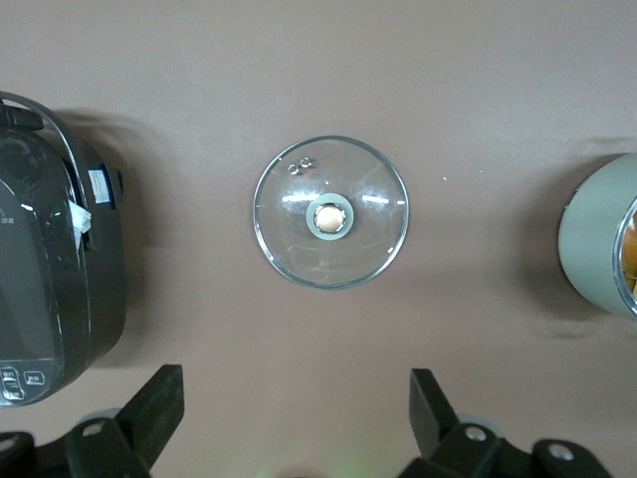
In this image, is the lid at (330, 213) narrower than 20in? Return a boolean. true
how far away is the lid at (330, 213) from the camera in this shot About 0.551m.
